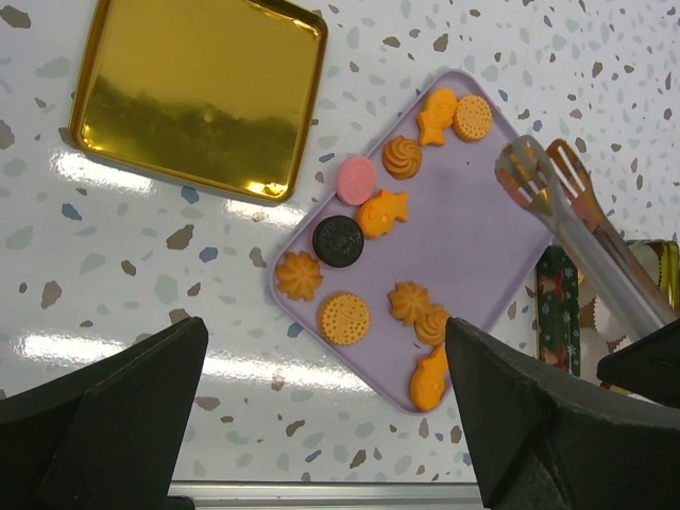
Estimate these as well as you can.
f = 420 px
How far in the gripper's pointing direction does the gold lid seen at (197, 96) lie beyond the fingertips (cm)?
24.5 centimetres
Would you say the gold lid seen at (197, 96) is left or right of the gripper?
left
